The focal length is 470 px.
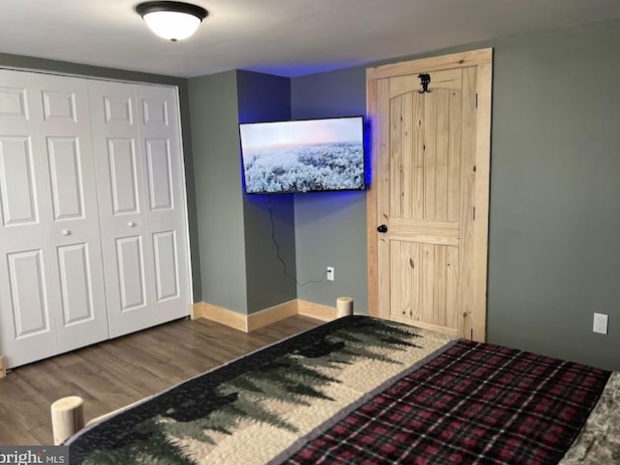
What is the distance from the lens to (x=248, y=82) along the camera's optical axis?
3.97 m

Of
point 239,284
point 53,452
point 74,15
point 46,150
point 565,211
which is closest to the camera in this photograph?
point 53,452

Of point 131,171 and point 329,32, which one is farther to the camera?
point 131,171

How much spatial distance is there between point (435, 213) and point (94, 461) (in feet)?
9.15

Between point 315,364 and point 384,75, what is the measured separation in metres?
2.49

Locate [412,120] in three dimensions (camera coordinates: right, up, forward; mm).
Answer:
(778, 855, 3587)

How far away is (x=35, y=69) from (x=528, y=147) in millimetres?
3412

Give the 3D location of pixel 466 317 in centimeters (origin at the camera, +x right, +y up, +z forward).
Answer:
(116, -63, 349)

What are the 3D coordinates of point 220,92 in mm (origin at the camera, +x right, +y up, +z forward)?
(-762, 1190, 4029)

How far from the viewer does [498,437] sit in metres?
1.47

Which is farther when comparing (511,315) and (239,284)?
(239,284)

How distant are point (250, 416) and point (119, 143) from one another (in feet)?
9.79

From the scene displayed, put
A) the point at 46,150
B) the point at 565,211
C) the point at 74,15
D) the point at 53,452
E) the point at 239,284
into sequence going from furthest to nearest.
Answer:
the point at 239,284, the point at 46,150, the point at 565,211, the point at 74,15, the point at 53,452

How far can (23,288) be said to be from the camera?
135 inches

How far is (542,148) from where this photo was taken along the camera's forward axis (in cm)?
299

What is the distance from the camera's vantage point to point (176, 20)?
230 centimetres

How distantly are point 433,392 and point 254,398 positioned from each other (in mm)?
662

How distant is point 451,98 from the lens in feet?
11.1

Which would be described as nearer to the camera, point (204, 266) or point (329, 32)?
point (329, 32)

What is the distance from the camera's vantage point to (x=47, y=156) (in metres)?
3.48

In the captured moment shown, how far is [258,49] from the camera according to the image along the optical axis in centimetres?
323

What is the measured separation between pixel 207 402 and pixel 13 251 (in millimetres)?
2456

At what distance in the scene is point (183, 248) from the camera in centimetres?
442
